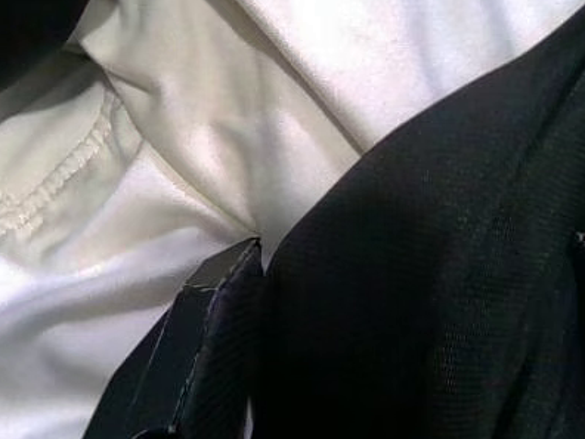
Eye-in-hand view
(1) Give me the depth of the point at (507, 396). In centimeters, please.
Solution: 9
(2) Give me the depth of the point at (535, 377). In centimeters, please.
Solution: 9
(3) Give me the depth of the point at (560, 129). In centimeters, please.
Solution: 10
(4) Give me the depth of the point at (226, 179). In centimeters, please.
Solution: 12
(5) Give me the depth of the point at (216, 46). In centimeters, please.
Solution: 13
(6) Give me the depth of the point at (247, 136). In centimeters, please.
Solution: 12
